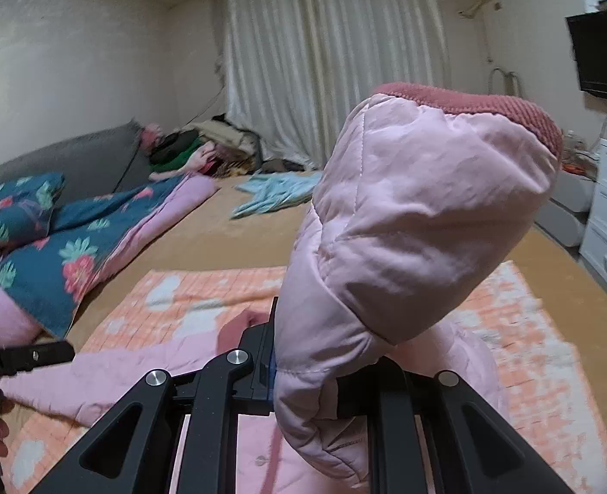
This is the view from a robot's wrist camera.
Input: Could you work out the distance between the point at column 241, row 383 and the point at column 167, row 85 in cm?
Output: 320.3 cm
Input: Determine the additional camera distance of the point at column 108, row 345 over the point at column 431, row 180. Measure in cm.
Output: 39.8 cm
Input: Give the 3D distance separating the point at column 108, row 345 and the point at column 517, row 326. Measure in cm.
Output: 83.7 cm
Input: How far is the point at column 517, row 326 from where the picture was taken in cm?
Output: 34.3 cm
Input: What's the camera's distance to the point at column 122, row 131 in cm?
Output: 158.6 cm
Input: Who's closer to the camera, the point at column 291, row 145 or the point at column 241, row 383?
Output: the point at column 241, row 383
